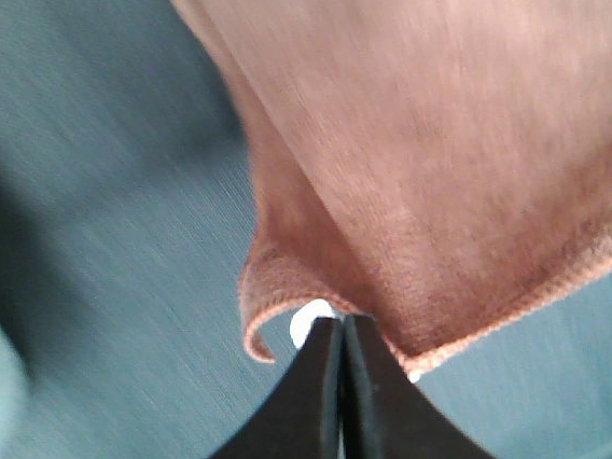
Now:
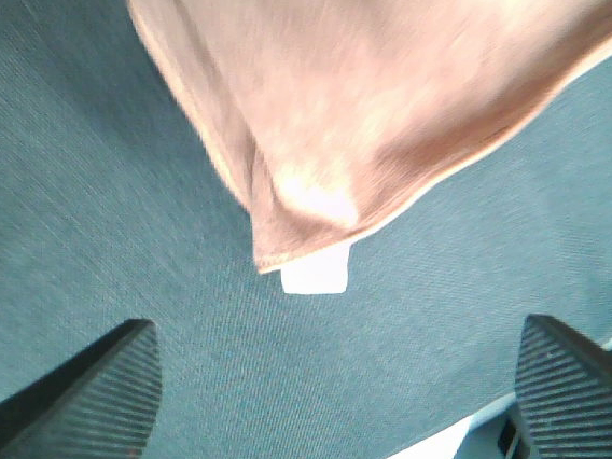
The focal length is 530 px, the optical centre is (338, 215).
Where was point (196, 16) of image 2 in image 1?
[272, 113]
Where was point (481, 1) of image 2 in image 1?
[525, 103]
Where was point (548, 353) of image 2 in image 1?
on the gripper
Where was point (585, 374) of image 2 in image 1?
on the gripper
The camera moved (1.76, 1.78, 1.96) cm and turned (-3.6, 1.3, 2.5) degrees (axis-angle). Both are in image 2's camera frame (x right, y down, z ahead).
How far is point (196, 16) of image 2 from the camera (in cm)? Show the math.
Match in image 1: (272, 113)
Lens distortion: small
Corrected for the turn = (272, 113) rotated by (3.6, -1.3, -2.5) degrees = (254, 81)
Parallax in y = 81 - 16 = 65 px
Pixels from centre = 81 - 215 = -134 px
Depth = (focal length * move down - pixels from centre * move ahead) / parallax = (530 * 1.78 - (-134) * 1.96) / 65 = (943.4 - (-262.64)) / 65 = 1206.04 / 65 = 18.6 cm
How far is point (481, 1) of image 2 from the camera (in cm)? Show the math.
Match in image 1: (525, 103)
Lens distortion: small
Corrected for the turn = (525, 103) rotated by (3.6, -1.3, -2.5) degrees = (509, 61)
Parallax in y = 61 - 1 = 60 px
Pixels from centre = 61 - 215 = -154 px
Depth = (focal length * move down - pixels from centre * move ahead) / parallax = (530 * 1.78 - (-154) * 1.96) / 60 = (943.4 - (-301.84)) / 60 = 1245.24 / 60 = 20.8 cm
